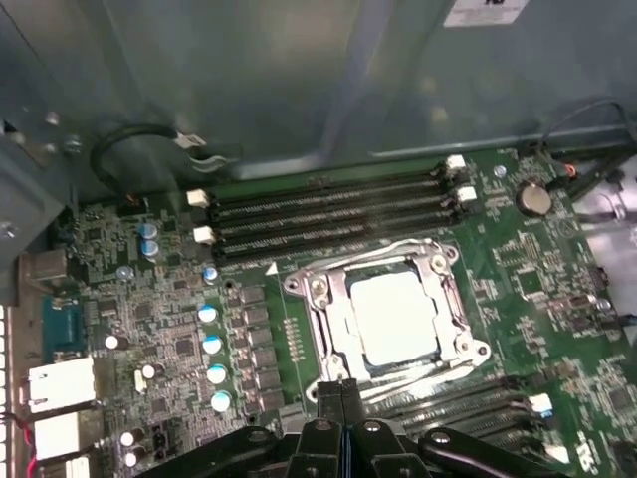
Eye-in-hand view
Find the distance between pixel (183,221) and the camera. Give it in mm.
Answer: approximately 207mm
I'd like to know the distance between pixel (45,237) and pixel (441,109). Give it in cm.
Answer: approximately 20.5cm
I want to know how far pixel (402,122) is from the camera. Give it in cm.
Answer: approximately 20.5cm
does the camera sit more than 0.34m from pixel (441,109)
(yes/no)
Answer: no
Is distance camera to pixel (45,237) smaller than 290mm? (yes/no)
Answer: yes
